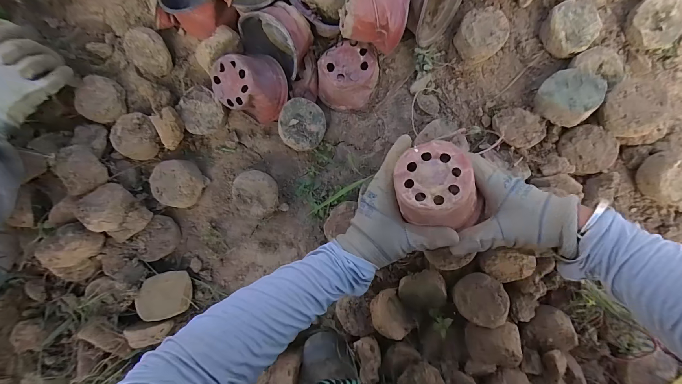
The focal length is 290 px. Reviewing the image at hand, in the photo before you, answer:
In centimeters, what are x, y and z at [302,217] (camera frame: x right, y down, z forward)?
(-6.5, 4.2, 48.8)

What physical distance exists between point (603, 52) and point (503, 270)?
1.129ft

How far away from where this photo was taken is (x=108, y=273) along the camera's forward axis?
476 millimetres

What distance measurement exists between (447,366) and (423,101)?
0.407 m

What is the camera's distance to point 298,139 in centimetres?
43.9

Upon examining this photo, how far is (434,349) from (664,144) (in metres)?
0.460

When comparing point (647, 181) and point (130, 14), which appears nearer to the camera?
point (647, 181)

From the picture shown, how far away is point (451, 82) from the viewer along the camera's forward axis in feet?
1.476

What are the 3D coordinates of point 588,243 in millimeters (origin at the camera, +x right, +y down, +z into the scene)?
(214, 45, 253)

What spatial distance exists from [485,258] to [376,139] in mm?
236

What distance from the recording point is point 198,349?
0.799 feet

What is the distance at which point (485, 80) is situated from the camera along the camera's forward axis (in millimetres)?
450

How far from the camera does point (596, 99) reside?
0.379 meters

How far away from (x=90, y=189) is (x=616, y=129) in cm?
75.9

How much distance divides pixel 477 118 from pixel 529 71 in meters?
0.106

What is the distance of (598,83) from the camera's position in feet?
1.276

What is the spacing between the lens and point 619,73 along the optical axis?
1.353 feet

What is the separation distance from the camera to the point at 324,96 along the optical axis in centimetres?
45.5

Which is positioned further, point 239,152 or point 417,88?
point 239,152

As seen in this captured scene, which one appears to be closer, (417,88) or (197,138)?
(417,88)

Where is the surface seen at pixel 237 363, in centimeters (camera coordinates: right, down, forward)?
(-9.0, 14.9, 25.4)
